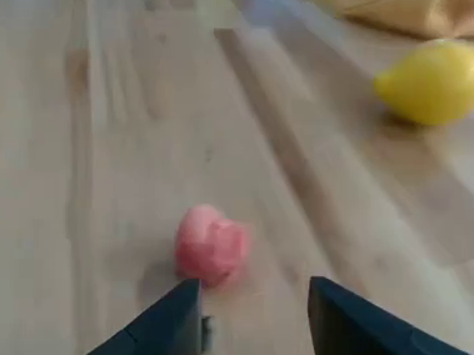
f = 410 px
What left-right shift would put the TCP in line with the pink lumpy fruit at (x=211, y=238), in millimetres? Left by 14 mm.
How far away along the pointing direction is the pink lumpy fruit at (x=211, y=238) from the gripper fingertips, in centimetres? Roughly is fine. Approximately 4 cm.
